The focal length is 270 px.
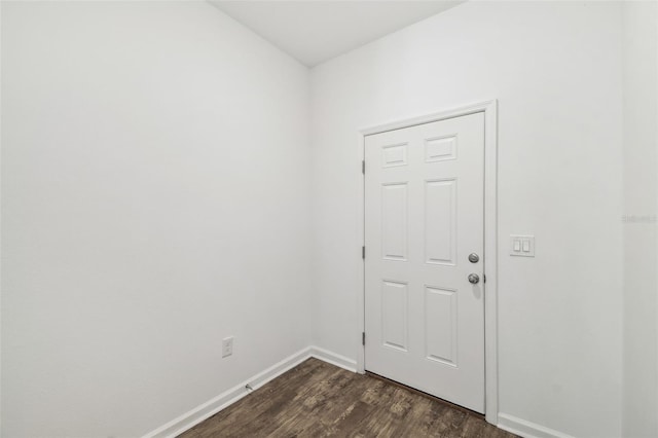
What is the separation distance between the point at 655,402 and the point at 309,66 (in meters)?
3.18

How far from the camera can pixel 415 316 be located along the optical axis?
6.89 ft

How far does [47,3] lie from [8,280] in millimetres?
1278

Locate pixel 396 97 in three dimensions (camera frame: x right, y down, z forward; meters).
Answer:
(0.55, -0.99, 2.20)

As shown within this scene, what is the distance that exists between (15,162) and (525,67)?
2741 mm

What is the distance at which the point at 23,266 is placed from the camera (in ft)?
3.94

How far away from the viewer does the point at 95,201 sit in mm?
1399

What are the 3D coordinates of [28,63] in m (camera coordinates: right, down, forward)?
(-1.36, -0.71, 1.22)

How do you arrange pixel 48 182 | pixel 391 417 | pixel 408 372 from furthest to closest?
pixel 408 372, pixel 391 417, pixel 48 182

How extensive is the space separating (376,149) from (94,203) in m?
1.92

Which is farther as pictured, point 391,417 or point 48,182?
point 391,417

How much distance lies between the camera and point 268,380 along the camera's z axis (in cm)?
223

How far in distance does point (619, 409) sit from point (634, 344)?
0.46 metres

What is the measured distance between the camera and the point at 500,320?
1758mm

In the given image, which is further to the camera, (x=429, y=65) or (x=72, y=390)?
(x=429, y=65)

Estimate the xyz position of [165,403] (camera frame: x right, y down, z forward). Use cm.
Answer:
(-100, 112, 164)

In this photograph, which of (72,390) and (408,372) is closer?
(72,390)

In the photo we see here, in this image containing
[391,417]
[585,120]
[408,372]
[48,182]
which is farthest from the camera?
[408,372]

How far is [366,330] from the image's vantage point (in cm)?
236

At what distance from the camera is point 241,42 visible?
2105 mm

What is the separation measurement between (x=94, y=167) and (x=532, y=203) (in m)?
2.49

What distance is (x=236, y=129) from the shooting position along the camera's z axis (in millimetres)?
2080

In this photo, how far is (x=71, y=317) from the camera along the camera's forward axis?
133 centimetres
